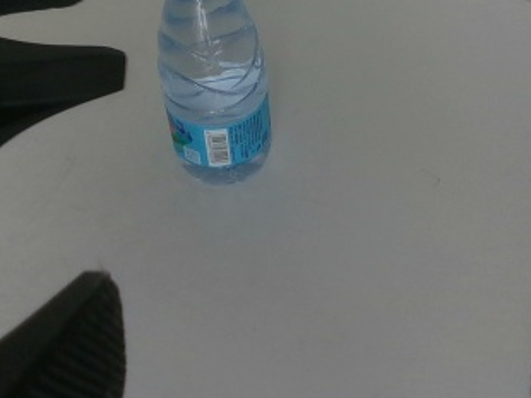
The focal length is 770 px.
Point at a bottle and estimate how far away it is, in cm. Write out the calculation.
Pixel: (211, 48)
Edges: (160, 67), (260, 51)
Size in the image = sqrt((260 - 160)**2 + (67 - 51)**2) = 101 px
Physical size ~ 5.8 cm
Distance = focal length * physical size / size in the image = 770 * 5.8 / 101 = 44.2 cm
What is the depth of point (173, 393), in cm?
41.9
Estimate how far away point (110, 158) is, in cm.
53.9
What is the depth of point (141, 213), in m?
0.506
